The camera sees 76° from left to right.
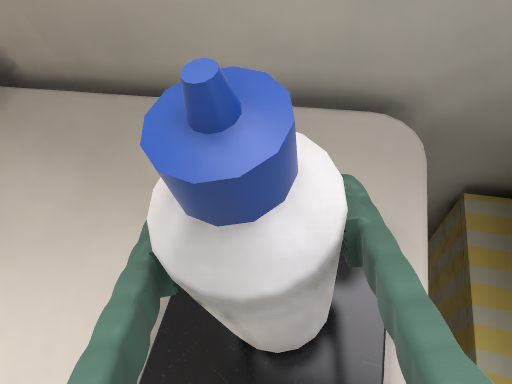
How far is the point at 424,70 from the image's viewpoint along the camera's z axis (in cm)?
34.5

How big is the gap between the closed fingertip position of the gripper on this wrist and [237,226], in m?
0.074

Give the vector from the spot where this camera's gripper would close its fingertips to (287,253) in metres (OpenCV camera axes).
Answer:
(0.010, 0.005, -0.069)

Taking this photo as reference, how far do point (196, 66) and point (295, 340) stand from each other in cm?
16.6

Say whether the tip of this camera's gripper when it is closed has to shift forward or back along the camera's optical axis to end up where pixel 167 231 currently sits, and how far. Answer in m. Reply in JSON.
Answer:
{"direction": "back", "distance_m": 0.060}

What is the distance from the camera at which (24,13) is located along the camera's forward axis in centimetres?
41.0

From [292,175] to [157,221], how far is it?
0.054m

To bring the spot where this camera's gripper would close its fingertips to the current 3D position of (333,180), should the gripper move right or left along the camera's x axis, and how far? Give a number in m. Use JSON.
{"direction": "right", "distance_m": 0.029}

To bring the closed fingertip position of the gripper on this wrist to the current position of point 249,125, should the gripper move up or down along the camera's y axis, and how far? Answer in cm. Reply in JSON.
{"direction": "up", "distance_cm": 3.2}

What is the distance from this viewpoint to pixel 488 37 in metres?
0.302

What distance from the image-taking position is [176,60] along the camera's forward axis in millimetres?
415

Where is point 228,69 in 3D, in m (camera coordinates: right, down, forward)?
(-0.009, -0.038, 0.104)

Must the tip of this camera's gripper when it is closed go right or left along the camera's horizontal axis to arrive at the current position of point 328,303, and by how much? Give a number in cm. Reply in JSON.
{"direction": "right", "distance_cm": 4.1}

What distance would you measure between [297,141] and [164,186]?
2.10 inches

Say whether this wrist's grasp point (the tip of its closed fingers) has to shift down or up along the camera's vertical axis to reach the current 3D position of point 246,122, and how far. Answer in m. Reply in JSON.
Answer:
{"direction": "up", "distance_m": 0.033}

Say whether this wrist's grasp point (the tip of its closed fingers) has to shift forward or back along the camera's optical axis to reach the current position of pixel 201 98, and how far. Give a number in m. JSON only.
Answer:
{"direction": "back", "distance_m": 0.096}

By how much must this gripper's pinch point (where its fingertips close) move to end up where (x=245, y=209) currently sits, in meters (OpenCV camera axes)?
(-0.003, -0.009, -0.082)

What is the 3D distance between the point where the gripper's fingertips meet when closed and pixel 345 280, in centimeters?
12.3

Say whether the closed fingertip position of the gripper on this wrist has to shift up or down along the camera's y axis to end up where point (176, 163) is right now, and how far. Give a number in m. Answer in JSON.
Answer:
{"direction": "up", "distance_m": 0.022}

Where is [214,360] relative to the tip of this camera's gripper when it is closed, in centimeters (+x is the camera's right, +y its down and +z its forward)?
(-3.1, 11.0, 6.7)
